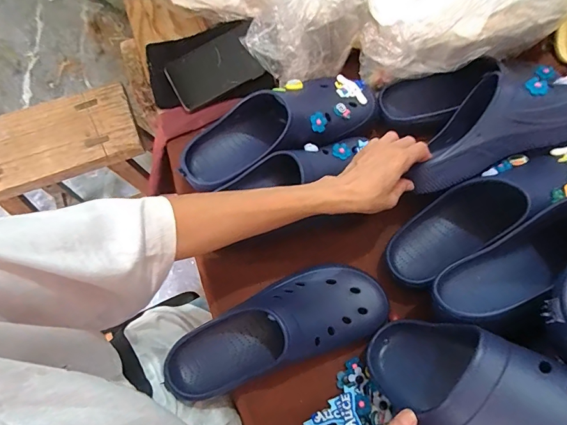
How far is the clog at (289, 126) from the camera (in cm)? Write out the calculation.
Edges: (180, 167), (371, 90)
True span ≈ 28.4 cm
Span in the image = sqrt((371 - 180)^2 + (167 - 90)^2) = 206 px
Focal length ≈ 370 px
Depth = focal length * true span / span in the image = 370 * 28.4 / 206 = 51.0 cm
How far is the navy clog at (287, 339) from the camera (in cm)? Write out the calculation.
Edges: (163, 375), (383, 289)
True span ≈ 28.7 cm
Span in the image = sqrt((383 - 163)^2 + (375 - 289)^2) = 236 px
Depth = focal length * true span / span in the image = 370 * 28.7 / 236 = 45.0 cm
